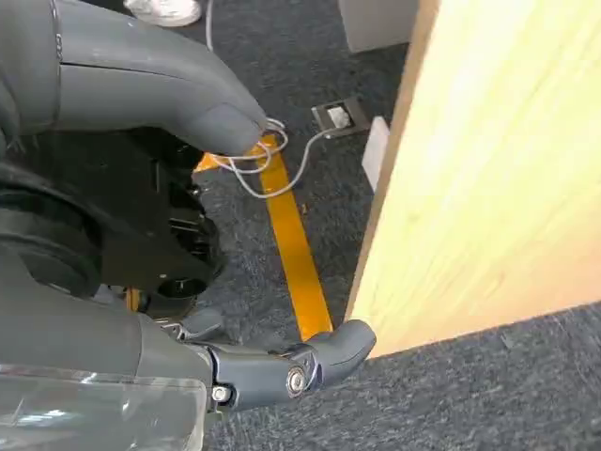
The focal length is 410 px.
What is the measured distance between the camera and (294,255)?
94.6cm

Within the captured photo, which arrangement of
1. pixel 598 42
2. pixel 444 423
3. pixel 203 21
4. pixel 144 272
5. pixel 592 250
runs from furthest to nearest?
pixel 203 21, pixel 444 423, pixel 592 250, pixel 144 272, pixel 598 42

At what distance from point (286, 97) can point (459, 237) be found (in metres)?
0.940

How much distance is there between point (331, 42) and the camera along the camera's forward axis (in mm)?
1395

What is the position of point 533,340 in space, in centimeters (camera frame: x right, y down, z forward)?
(45.5, 22.6, 83.0)

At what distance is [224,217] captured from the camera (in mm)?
986

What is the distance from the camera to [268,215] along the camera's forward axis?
3.276 feet

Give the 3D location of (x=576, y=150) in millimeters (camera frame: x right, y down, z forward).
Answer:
(202, -55, 316)

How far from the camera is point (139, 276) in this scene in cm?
38.3

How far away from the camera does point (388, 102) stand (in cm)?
124.6

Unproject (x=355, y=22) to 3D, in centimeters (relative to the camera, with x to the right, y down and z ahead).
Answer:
(17.5, -66.1, 133.7)

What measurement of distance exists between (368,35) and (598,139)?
3.963ft

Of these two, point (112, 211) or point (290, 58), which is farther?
point (290, 58)

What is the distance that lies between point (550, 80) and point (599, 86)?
42mm

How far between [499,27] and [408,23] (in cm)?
133.7

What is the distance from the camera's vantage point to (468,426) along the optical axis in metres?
0.735

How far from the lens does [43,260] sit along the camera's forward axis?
237 millimetres

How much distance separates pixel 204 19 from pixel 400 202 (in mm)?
1418

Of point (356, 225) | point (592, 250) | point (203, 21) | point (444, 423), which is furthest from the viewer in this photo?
point (203, 21)

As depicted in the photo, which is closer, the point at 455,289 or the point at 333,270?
the point at 455,289

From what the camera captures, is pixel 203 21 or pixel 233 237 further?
pixel 203 21

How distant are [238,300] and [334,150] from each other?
1.647ft

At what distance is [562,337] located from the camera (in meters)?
0.836
